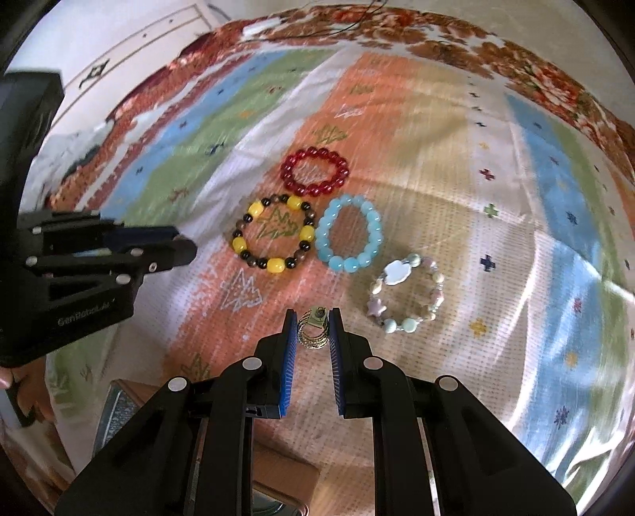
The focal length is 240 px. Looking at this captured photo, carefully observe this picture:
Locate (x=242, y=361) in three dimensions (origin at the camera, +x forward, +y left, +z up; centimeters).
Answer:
(7.7, 2.6, -3.5)

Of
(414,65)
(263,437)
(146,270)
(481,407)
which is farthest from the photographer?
(414,65)

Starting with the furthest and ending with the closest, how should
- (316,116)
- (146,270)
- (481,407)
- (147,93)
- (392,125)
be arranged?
1. (147,93)
2. (316,116)
3. (392,125)
4. (146,270)
5. (481,407)

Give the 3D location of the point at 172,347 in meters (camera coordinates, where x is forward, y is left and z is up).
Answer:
(0.175, 0.124, -0.076)

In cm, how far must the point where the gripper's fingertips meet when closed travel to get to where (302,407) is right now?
7.0

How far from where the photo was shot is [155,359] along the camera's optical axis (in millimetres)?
170

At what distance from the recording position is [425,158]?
22.9cm

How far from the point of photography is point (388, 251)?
0.631 feet

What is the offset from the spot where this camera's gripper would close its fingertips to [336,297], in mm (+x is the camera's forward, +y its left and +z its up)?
(54, -14, 9)

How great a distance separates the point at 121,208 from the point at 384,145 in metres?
0.36

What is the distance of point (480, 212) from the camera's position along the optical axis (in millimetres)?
193

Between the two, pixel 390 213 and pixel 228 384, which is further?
pixel 390 213

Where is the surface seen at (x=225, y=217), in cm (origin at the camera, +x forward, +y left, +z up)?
(22.7, 9.0, 4.2)

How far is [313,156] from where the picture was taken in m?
0.25

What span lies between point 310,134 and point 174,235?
20.1cm

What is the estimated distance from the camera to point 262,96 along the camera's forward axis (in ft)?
1.08

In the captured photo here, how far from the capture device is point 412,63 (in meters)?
0.35

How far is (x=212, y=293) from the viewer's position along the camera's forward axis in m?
0.20

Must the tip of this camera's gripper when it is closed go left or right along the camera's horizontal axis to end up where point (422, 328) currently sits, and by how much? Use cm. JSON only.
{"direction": "right", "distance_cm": 7.7}

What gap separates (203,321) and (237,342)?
0.04 metres

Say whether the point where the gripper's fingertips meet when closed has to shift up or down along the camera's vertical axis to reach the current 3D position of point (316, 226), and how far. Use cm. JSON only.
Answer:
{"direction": "up", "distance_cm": 6.6}

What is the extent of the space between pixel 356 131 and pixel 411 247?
0.538 feet

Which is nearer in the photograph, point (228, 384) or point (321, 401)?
point (228, 384)

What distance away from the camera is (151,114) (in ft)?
1.30

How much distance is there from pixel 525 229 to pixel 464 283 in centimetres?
10.3

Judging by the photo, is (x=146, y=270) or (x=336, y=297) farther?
(x=336, y=297)

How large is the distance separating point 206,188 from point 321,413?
0.25 m
